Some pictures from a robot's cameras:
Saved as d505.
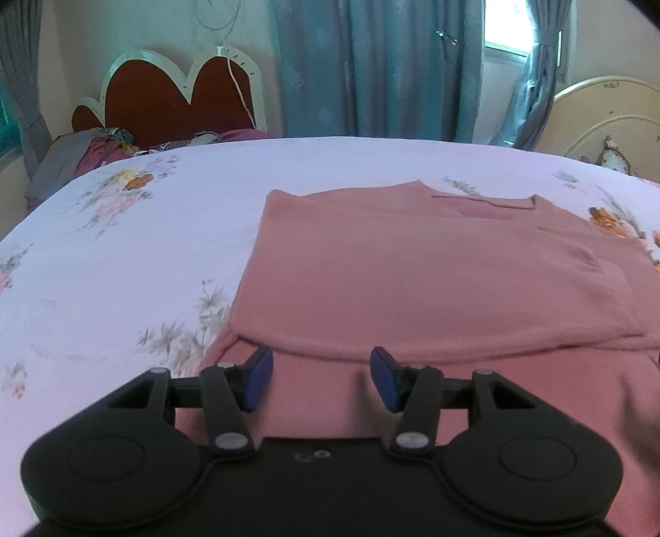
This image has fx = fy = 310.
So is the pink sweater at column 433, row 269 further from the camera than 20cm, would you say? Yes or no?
yes
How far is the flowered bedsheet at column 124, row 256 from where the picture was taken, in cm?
~30.2cm
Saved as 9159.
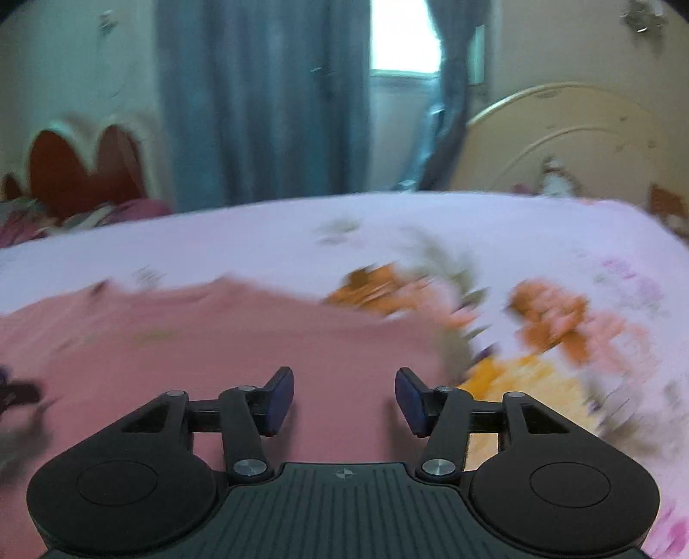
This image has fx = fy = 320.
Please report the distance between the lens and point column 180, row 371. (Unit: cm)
~21.0cm
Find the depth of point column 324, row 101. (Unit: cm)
~100.1cm
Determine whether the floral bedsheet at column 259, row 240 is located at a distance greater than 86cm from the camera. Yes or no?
no
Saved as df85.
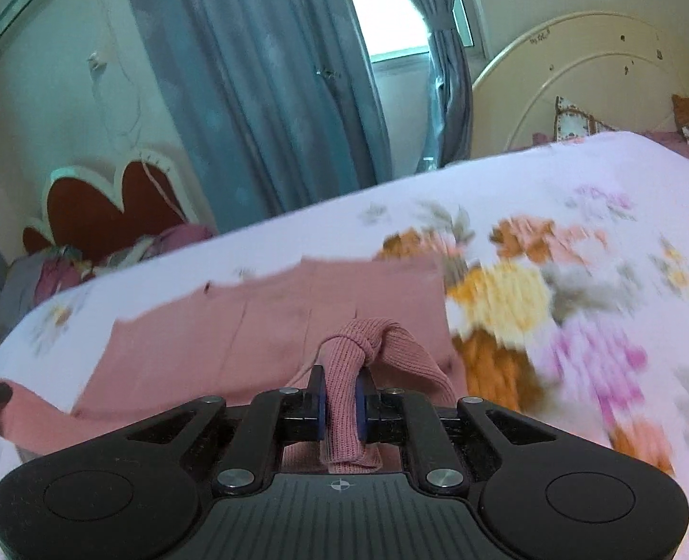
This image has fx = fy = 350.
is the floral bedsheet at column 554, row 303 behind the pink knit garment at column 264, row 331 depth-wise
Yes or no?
no
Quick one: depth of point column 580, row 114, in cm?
~114.7cm
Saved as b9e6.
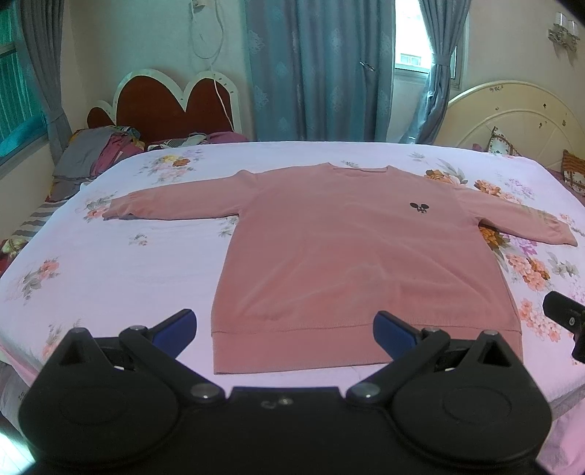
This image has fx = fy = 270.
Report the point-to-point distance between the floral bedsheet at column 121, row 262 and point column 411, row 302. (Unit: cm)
~51.3cm
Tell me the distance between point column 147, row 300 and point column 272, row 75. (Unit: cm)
~150.0cm
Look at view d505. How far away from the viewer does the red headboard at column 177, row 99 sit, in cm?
~122.9cm
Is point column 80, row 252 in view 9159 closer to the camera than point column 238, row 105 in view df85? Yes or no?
yes
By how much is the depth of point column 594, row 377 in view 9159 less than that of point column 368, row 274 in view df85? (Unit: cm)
26.6cm
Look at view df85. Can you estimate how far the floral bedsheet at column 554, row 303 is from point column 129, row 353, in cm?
~57.1cm
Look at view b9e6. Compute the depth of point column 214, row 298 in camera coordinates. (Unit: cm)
~38.8cm
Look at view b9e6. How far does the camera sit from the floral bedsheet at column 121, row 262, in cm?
~45.6cm
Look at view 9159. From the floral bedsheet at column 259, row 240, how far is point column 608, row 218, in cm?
~56.4cm
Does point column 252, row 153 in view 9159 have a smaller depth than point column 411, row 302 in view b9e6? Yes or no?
no
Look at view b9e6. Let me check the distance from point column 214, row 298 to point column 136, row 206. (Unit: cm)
~37.8cm
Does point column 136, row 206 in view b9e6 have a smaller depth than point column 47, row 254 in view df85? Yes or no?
yes
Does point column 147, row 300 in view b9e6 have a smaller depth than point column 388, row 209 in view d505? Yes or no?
no
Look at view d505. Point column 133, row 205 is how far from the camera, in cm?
~39.3cm
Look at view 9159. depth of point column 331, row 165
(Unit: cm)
~114.1cm
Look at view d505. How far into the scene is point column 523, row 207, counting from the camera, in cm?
~32.7cm
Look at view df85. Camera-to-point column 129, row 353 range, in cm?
~46.1cm
